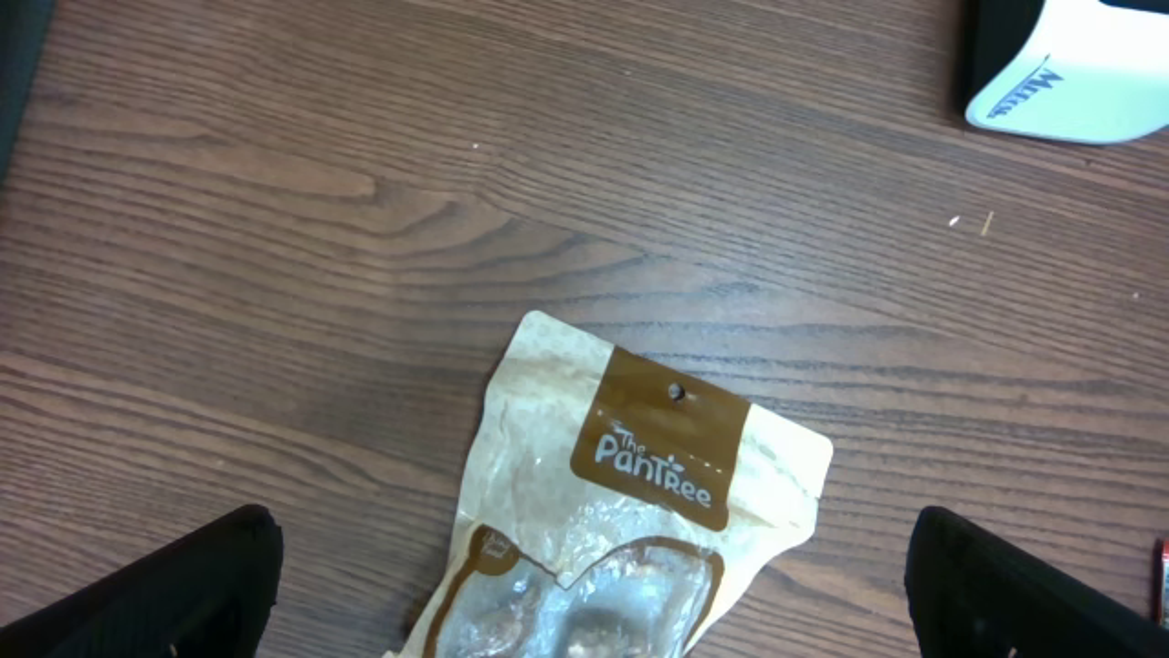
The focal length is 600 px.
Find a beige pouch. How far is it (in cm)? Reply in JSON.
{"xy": [643, 483], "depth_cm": 24.7}
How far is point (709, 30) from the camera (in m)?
0.295
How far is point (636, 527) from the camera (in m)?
0.245
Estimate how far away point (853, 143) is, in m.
0.293
